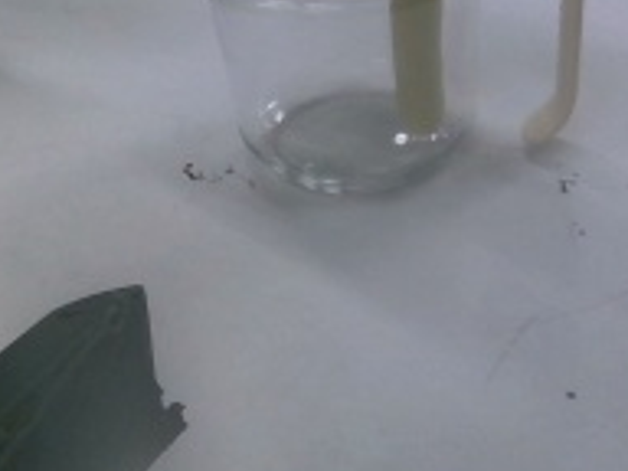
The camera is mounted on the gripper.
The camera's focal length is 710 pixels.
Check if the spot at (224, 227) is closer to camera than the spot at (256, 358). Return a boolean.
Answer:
False
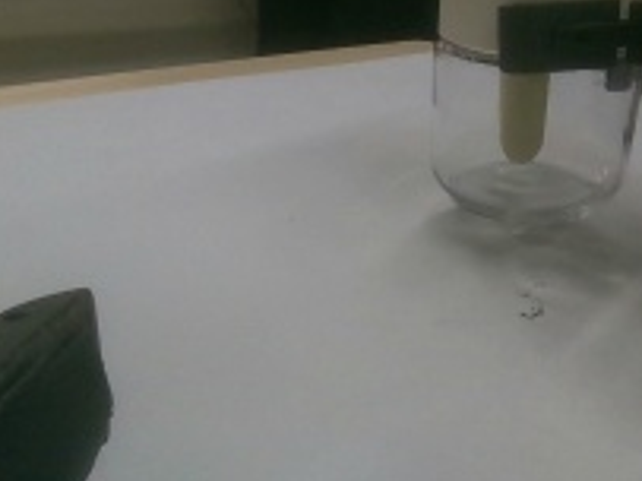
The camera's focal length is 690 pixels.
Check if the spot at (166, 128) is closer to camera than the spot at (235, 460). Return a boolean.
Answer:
False
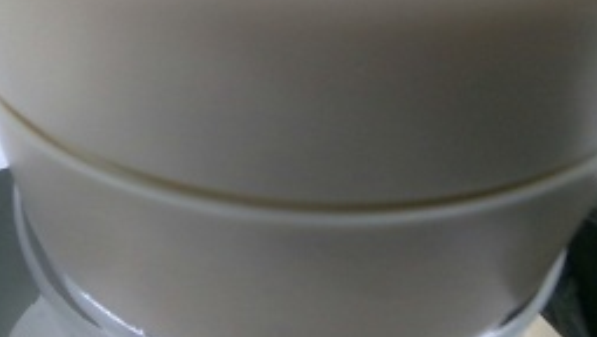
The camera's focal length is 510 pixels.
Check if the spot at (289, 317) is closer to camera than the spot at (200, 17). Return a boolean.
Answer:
False
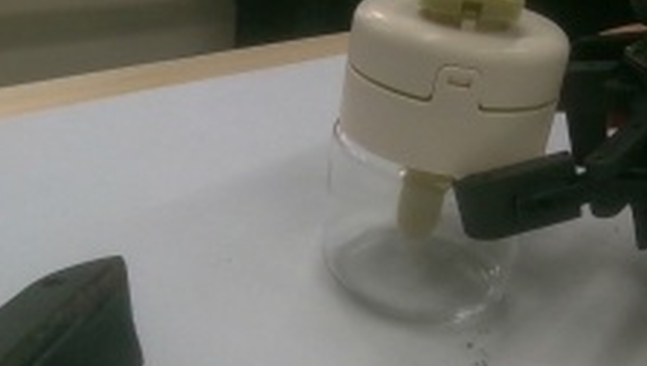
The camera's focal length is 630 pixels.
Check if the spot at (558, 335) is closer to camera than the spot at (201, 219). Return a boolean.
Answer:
True
